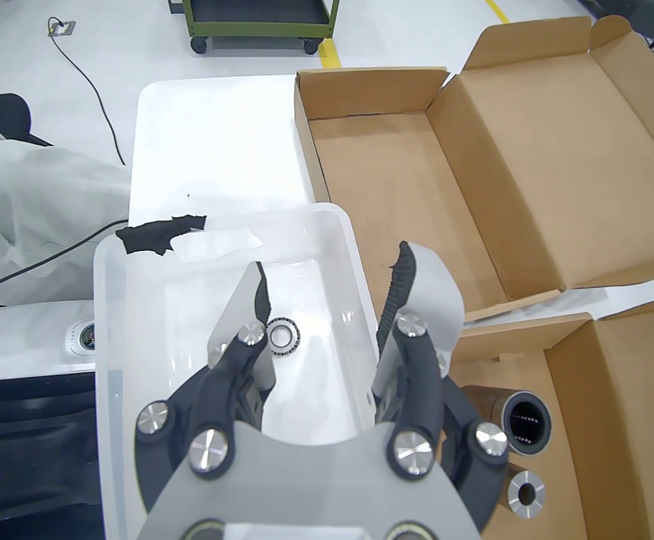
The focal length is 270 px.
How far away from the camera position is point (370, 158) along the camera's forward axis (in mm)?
359

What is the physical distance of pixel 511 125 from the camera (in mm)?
313

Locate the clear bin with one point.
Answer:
(297, 210)

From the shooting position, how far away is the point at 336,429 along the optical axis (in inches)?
10.26

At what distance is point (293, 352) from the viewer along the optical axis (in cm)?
26.5

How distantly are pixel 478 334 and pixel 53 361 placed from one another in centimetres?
64.1

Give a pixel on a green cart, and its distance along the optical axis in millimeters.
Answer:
[258,8], 1108 millimeters

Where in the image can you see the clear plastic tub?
(104, 316)

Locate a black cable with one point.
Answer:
(94, 88)

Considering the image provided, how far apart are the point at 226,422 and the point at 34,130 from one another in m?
1.51

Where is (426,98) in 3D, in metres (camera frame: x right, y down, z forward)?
(0.140, -0.243, 0.373)

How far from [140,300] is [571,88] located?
1.880 ft

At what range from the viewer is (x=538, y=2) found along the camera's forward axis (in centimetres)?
173.6

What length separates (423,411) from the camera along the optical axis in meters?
0.07

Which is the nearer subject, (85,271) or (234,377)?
(234,377)

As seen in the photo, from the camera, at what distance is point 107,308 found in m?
0.19

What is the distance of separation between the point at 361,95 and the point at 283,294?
27.9cm

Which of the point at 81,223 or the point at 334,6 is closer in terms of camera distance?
the point at 81,223

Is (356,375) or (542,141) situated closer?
(356,375)

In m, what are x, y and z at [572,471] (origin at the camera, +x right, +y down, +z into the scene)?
(0.257, 0.210, 0.262)

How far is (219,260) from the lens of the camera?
27.4cm
